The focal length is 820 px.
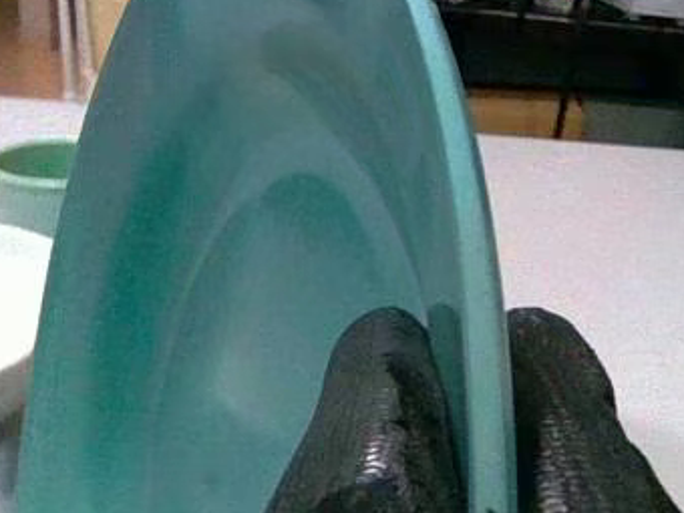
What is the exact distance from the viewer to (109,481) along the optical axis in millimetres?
211

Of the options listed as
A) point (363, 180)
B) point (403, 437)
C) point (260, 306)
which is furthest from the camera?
point (260, 306)

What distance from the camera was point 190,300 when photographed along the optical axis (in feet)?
0.641

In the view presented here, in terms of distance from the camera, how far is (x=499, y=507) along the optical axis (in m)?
0.062

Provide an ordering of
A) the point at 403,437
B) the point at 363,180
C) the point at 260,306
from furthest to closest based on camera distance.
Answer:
1. the point at 260,306
2. the point at 363,180
3. the point at 403,437

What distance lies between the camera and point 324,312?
13.6 centimetres

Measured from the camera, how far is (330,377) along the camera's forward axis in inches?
3.04

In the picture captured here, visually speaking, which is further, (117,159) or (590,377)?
(117,159)

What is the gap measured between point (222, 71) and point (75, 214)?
0.238 feet

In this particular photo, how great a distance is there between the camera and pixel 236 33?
0.152 metres

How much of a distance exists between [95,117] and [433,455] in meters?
0.159

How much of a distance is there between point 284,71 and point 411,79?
2.24 inches

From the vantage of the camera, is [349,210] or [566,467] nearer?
[566,467]

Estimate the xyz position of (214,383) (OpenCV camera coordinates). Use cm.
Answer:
(-2.9, 2.9, 18.3)

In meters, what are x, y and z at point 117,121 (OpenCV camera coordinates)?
(-0.054, -0.032, 0.197)

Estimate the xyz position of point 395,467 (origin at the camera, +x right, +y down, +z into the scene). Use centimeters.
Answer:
(0.4, 1.6, 6.2)

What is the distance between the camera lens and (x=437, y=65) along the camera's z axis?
0.257 feet

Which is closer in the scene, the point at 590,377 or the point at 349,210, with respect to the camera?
the point at 590,377

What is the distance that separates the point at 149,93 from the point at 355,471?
14.2cm

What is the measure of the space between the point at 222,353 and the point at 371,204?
72mm

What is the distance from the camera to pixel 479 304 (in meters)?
0.068

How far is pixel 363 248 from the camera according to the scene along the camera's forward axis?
4.88 inches
